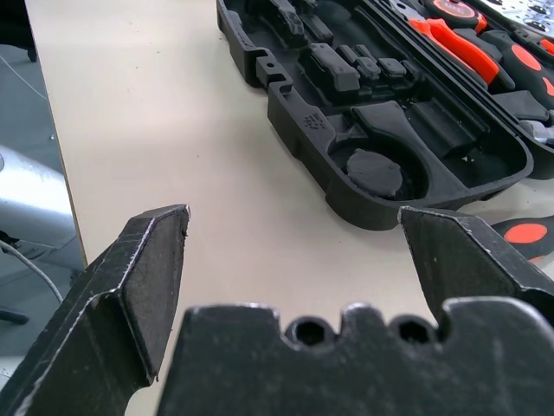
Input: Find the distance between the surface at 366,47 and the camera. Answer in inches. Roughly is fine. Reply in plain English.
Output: Close to 11 in.
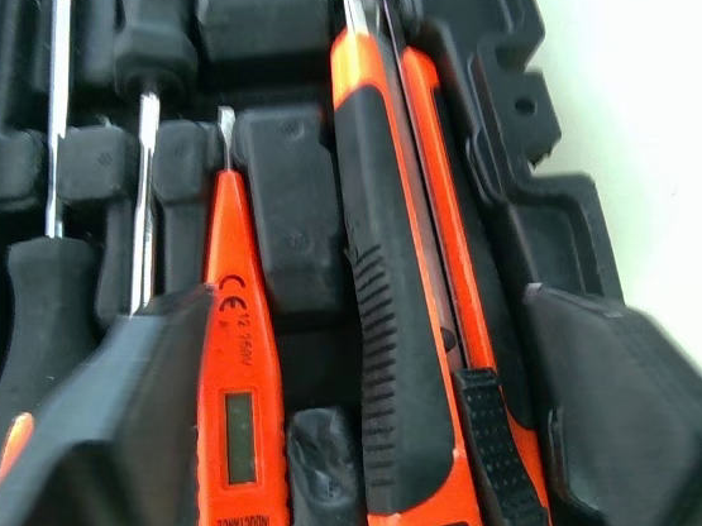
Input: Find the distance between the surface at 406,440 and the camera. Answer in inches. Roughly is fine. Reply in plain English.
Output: Close to 3 in.
